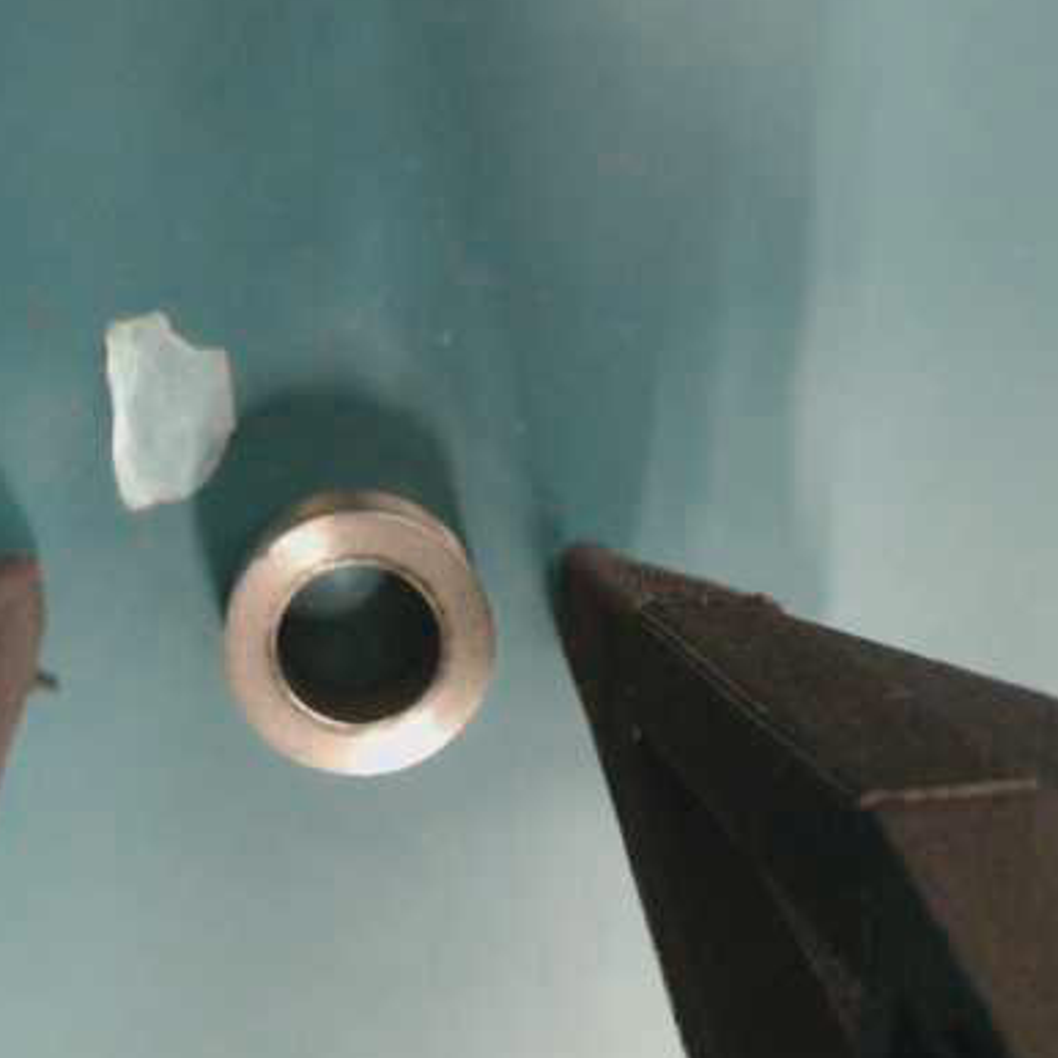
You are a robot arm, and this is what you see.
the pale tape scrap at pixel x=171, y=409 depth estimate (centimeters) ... 14
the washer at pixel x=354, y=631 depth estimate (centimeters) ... 15
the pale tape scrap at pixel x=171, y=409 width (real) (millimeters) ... 10
